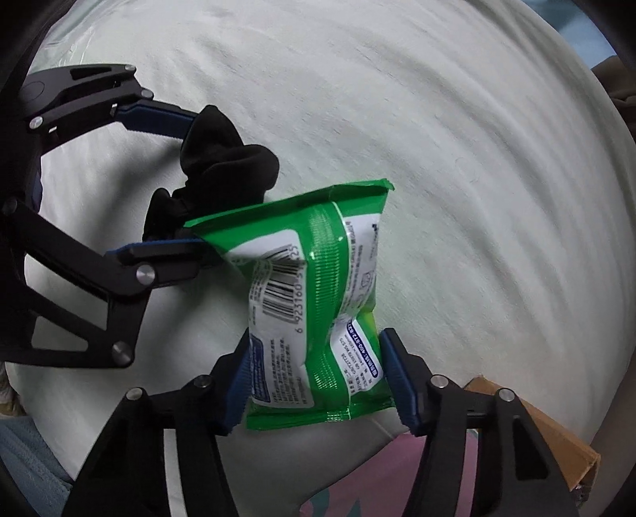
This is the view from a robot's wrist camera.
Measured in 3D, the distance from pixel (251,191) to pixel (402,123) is 9 cm.
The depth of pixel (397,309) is 11 cm.
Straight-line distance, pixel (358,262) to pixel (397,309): 5 cm.
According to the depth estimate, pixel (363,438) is 11 cm from the camera.
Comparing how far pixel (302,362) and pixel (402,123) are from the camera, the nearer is pixel (302,362).
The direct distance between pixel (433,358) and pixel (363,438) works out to 6 cm.
